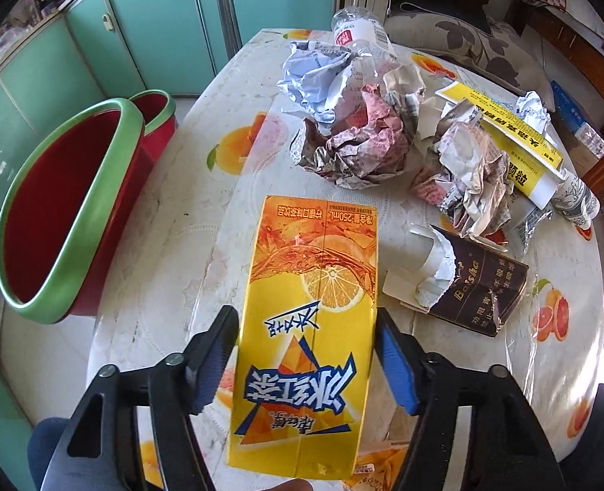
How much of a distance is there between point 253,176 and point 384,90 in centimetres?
10.6

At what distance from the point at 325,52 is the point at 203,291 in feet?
0.639

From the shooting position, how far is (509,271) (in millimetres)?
108

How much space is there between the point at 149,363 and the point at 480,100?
306 millimetres

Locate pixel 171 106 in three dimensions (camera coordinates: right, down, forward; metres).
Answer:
(-0.347, -0.367, 0.512)

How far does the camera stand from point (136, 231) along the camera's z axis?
6.10 inches

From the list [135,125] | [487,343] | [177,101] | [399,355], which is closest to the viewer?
[399,355]

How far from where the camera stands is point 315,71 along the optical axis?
14.6 centimetres

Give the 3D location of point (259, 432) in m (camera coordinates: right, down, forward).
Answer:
(-0.017, 0.075, 0.078)

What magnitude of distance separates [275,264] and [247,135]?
0.129 meters

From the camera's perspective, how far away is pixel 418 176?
145 mm

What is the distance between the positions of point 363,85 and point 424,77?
0.169m

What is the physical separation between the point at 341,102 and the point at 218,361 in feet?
0.515

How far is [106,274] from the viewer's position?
0.472ft

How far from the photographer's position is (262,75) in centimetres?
21.8

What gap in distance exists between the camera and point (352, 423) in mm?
80

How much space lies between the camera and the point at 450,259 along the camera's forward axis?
4.74 inches

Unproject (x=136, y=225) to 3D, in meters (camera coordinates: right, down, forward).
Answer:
(-0.125, -0.015, 0.156)

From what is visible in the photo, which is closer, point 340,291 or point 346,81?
point 340,291

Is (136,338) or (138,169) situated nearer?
(136,338)

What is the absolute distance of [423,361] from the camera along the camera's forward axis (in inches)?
2.83

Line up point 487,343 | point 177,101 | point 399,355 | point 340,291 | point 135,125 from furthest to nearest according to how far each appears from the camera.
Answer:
point 177,101 → point 135,125 → point 487,343 → point 340,291 → point 399,355

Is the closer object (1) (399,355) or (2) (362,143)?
(1) (399,355)
